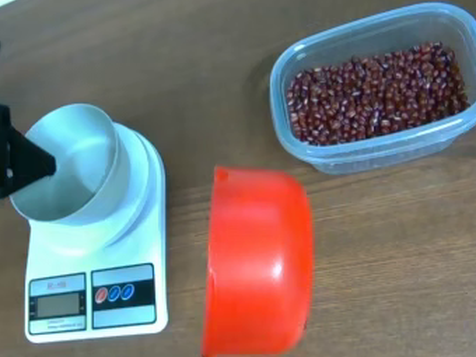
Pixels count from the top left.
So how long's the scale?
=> about 21.9 centimeters
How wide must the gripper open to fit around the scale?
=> about 13.8 centimeters
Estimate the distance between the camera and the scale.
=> about 39.9 centimeters
